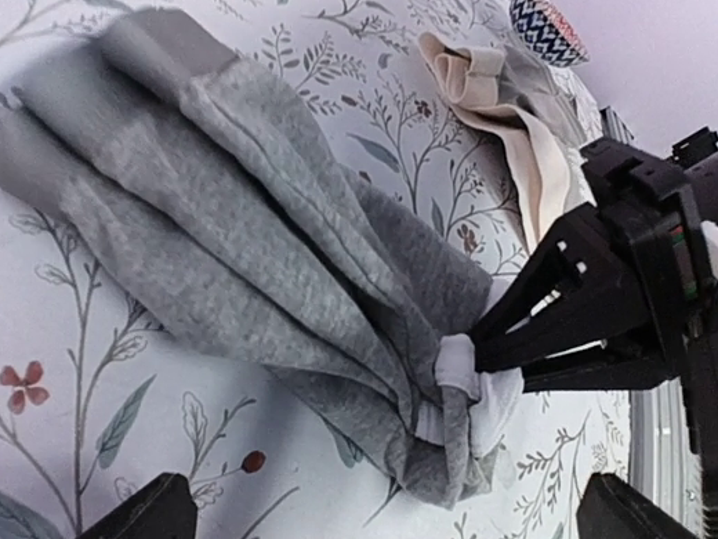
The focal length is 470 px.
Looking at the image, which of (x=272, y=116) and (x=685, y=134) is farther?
(x=685, y=134)

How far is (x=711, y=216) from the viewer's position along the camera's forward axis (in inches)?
5.30

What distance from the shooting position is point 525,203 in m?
0.27

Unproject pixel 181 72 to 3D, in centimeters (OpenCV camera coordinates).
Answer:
(-5.4, -5.9, 12.7)

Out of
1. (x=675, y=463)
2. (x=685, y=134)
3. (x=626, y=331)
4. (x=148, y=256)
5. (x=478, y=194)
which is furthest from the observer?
(x=685, y=134)

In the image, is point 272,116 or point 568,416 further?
point 568,416

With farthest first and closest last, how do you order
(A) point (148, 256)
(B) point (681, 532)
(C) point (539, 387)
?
(C) point (539, 387) > (A) point (148, 256) > (B) point (681, 532)

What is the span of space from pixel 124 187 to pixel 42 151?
0.03 m

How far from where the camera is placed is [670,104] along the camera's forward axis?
645 mm

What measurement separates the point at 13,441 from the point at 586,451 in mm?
267

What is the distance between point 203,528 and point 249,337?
0.06 m

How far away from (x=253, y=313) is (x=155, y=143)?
56 millimetres

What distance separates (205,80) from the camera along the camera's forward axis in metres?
0.13

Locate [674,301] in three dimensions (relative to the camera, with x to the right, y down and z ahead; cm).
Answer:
(10.4, 1.1, 13.1)

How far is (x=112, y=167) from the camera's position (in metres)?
0.12

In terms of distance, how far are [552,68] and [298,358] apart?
1.809ft

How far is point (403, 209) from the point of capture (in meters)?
0.19

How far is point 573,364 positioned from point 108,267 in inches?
6.28

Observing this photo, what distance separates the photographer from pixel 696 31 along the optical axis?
0.54m

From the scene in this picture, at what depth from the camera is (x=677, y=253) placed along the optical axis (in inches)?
4.90

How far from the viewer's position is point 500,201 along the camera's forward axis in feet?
0.93

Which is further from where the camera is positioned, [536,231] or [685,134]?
[685,134]

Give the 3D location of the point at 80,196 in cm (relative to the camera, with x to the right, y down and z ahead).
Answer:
(-7.7, -2.0, 11.4)
